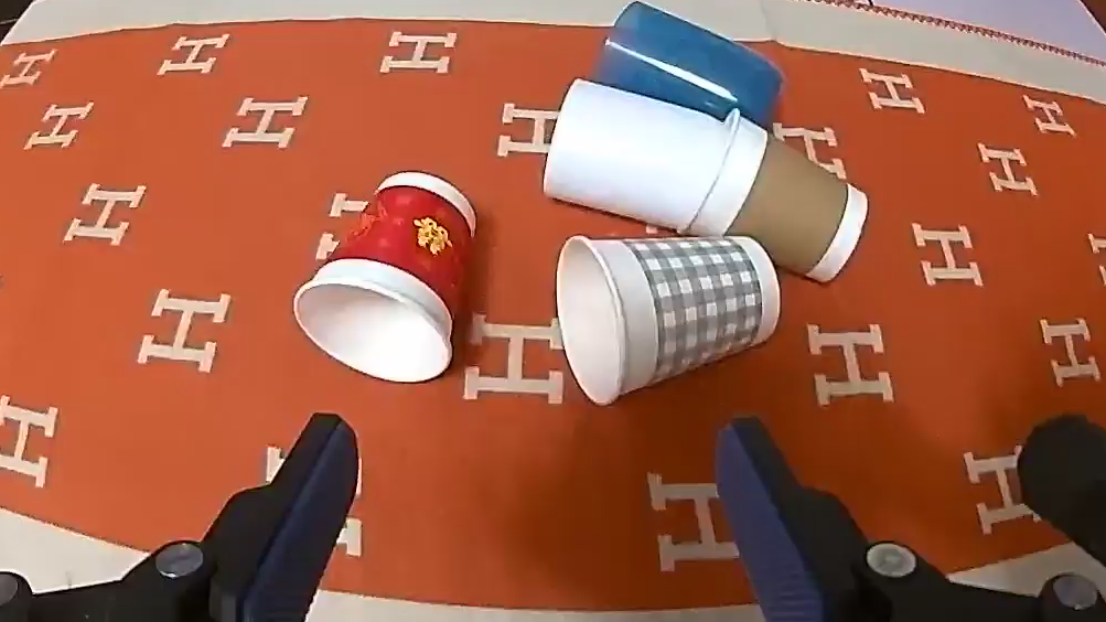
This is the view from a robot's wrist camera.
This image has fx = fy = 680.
Switching this landscape shot to portrait by rotating it 90 degrees to the right, is the red paper cup at 398,271 below or above the grey checked cup at 674,310?
above
Going from the bottom of the image toward the top, which do you get to later: the blue cup at 690,62 or the grey checked cup at 674,310?
the blue cup
Reading the image line by line, starting at the top like a page of text, which of the blue cup at 690,62 or the grey checked cup at 674,310 comes earlier?
the blue cup
Someone faces the lens and wants the red paper cup at 398,271. Starting from the blue cup at 690,62, which way should they reach, their left or right?
right
